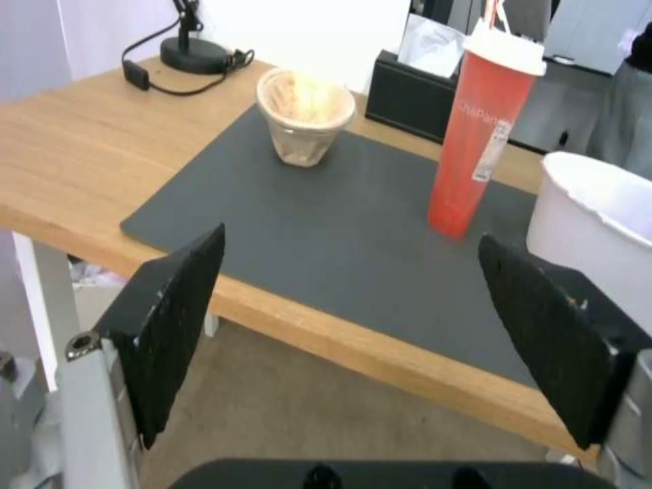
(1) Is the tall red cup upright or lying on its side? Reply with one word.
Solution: Upright
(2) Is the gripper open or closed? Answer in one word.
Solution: Open
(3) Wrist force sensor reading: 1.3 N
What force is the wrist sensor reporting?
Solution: The wrist sensor is reporting a force of 1.3 N.
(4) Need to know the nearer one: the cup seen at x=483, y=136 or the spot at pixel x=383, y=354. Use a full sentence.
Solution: Of the cup seen at x=483, y=136 and the spot at pixel x=383, y=354, nearest the camera position is the spot at pixel x=383, y=354.
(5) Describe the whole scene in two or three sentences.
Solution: A gripper with two black fingers faces a light wooden table with a dark grey mat on it. A pale cup-like container, a tall red cup with a white lid and a large white tub are on the table. Behind them are a black box with white tissue sticking out and a black stand with a cable.
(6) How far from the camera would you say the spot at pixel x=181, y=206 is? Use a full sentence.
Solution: Judging by eye, the spot at pixel x=181, y=206 is 362 millimetres from the camera.
